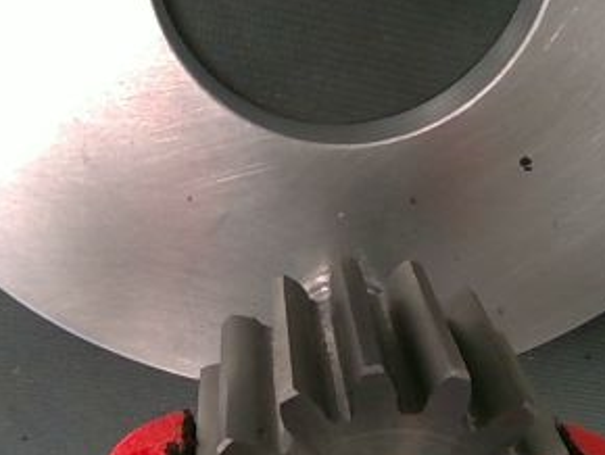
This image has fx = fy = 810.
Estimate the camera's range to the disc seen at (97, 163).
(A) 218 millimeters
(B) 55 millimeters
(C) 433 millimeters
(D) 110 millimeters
D
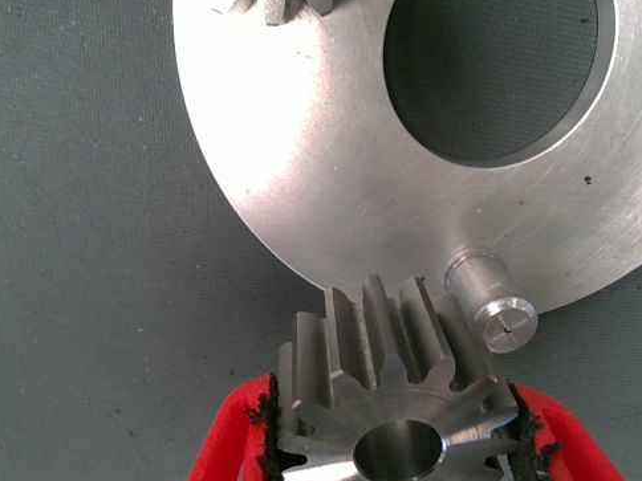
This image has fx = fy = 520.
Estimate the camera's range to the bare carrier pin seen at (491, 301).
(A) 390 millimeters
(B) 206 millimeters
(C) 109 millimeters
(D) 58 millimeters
C
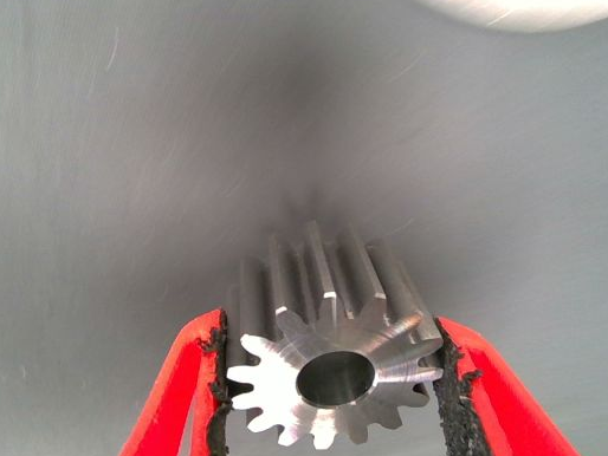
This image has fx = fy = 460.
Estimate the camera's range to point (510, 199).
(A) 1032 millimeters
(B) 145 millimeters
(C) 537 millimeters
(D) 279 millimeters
B
